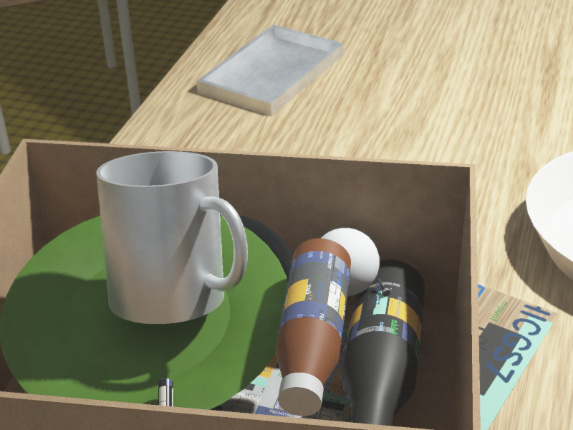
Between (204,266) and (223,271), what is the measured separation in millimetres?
83

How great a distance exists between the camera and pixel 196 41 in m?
1.412

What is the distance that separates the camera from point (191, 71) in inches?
52.89

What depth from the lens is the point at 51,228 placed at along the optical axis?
95.6cm

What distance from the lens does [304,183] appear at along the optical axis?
2.898 ft

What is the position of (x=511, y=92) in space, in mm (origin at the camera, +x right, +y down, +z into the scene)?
(286, -156, 1280)

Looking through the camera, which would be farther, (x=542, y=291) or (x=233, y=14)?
(x=233, y=14)

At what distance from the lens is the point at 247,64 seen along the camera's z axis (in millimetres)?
1349

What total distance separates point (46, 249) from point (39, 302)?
0.182ft

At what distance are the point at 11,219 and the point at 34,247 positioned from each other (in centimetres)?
6.4

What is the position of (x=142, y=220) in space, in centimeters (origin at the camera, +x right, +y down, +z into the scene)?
(-10.3, 0.4, 71.7)

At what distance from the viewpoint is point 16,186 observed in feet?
2.893

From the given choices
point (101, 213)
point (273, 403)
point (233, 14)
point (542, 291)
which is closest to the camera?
point (101, 213)

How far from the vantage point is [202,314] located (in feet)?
2.473

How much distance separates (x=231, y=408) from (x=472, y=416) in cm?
25.8

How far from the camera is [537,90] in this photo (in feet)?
4.204

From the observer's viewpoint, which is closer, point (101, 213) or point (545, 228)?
point (101, 213)
